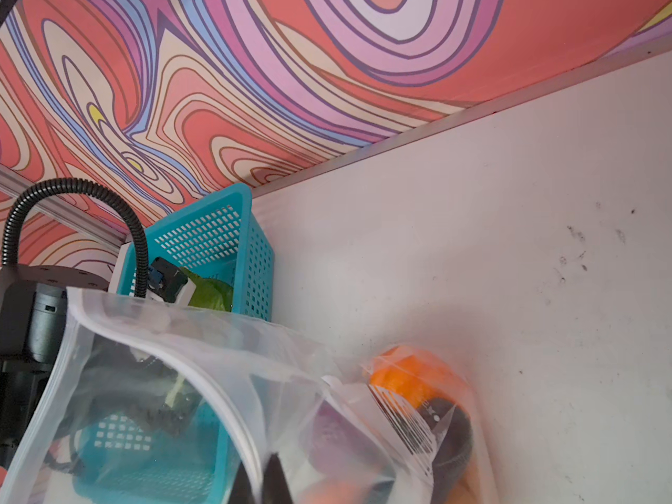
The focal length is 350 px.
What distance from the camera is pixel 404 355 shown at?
28.8 cm

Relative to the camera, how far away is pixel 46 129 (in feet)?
1.736

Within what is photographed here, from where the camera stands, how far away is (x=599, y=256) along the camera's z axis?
1.133ft

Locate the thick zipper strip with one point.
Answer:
(200, 376)

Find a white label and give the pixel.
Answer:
[401, 422]

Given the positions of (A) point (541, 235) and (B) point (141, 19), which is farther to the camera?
(B) point (141, 19)

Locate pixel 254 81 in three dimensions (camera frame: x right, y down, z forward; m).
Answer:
(-0.111, -0.209, 0.464)

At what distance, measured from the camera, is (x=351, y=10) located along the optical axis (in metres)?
0.399

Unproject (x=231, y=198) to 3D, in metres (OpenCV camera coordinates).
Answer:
(-0.141, -0.065, 0.454)

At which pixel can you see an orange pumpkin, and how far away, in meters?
[414,381], 0.262 meters

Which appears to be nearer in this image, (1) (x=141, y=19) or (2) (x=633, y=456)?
(2) (x=633, y=456)

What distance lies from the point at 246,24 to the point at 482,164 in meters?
0.301

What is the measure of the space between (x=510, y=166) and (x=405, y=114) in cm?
15.2

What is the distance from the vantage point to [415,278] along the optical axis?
0.405 metres

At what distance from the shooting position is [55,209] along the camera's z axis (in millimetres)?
678

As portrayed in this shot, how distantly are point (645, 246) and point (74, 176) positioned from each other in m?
0.826

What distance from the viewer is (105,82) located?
0.461m

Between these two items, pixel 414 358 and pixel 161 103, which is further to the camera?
pixel 161 103

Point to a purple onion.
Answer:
[332, 434]

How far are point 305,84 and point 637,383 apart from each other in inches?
16.52

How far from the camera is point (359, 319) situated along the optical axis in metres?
0.412
